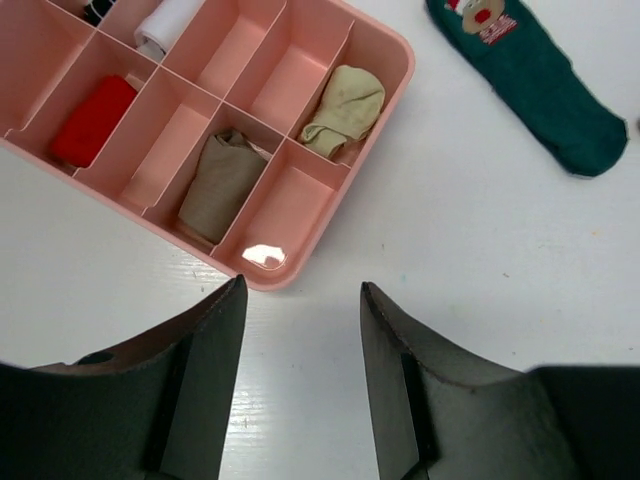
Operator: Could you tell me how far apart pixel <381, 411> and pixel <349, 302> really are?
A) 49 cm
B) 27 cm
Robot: B)
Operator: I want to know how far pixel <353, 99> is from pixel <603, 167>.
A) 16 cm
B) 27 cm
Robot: B)
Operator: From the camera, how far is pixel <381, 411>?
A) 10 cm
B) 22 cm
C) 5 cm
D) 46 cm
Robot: A)
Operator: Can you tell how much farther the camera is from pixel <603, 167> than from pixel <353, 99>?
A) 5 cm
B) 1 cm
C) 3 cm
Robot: A)
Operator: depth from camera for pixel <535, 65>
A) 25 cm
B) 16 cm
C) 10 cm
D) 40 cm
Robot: D)
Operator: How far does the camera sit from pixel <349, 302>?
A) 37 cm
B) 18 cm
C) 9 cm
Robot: A)
